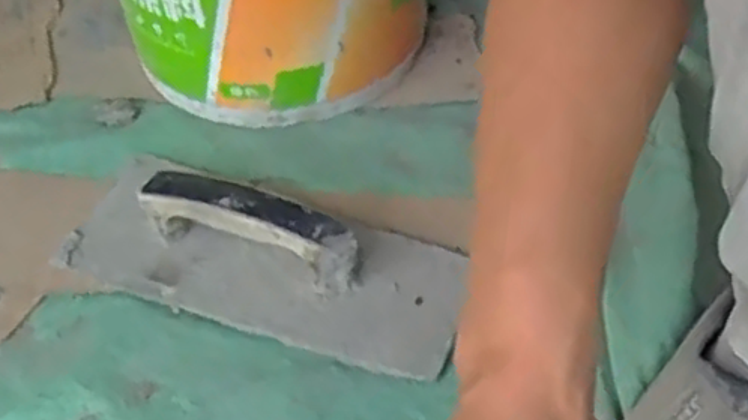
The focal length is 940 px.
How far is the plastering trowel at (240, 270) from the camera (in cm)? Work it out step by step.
Endpoints: (95, 210), (457, 325)
Real size ≈ 26.7 cm
Size in the image = sqrt((457 - 95)^2 + (325 - 210)^2) = 380 px
Distance from the camera = focal length * real size / size in the image = 940 * 26.7 / 380 = 66.0 cm
